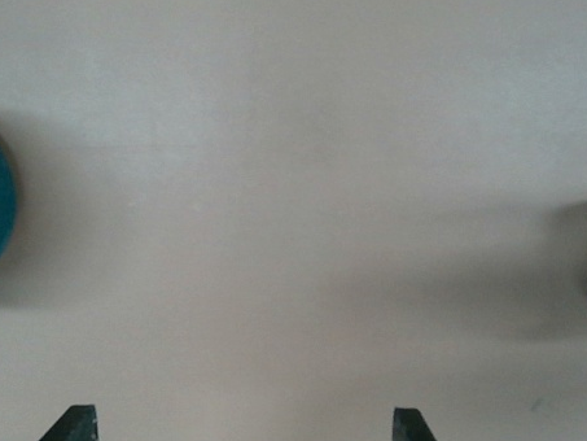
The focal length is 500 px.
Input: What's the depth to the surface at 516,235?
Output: ~610 mm.
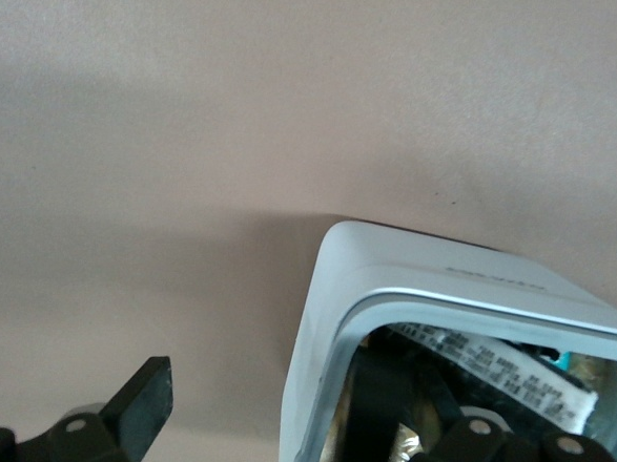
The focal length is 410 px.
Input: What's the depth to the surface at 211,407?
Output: ~282 mm.
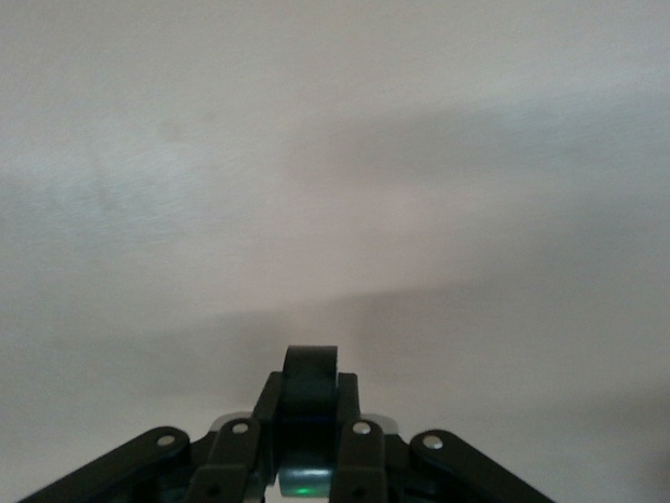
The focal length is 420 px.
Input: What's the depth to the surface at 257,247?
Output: ~203 mm.
